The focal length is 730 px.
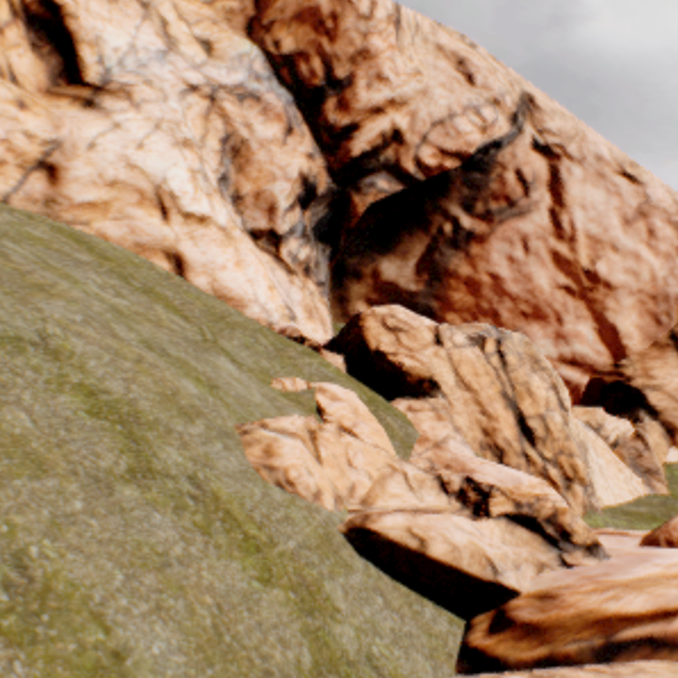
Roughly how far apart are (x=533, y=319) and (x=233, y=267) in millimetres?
15512

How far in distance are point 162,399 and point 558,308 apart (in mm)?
25689

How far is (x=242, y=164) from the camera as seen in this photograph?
28312mm

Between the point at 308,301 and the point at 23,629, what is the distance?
21439 mm

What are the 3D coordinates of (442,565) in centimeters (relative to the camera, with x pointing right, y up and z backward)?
(177, -371, -1188)

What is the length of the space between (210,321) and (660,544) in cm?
1188

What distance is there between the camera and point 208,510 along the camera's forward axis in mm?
10634

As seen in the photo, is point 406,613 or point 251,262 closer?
point 406,613

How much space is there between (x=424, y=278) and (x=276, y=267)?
811cm

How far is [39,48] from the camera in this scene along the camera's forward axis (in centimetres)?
2439

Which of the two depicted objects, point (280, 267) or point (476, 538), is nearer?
point (476, 538)

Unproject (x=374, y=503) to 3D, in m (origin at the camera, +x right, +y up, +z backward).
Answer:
(0.74, -3.00, -13.41)

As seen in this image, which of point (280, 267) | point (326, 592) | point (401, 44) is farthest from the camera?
point (401, 44)

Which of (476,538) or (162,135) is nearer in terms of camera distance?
(476,538)

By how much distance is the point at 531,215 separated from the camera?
1361 inches

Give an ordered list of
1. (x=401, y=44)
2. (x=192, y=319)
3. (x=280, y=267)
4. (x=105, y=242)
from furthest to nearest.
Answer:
1. (x=401, y=44)
2. (x=280, y=267)
3. (x=105, y=242)
4. (x=192, y=319)

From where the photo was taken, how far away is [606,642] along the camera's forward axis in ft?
32.3

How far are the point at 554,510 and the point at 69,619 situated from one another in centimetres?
945

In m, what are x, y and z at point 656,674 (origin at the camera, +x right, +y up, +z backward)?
(3.99, -4.22, -8.61)

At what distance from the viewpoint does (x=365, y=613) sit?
10.7 m

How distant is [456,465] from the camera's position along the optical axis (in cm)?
1618

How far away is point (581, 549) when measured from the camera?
13.7 meters

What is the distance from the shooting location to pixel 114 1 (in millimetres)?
26470
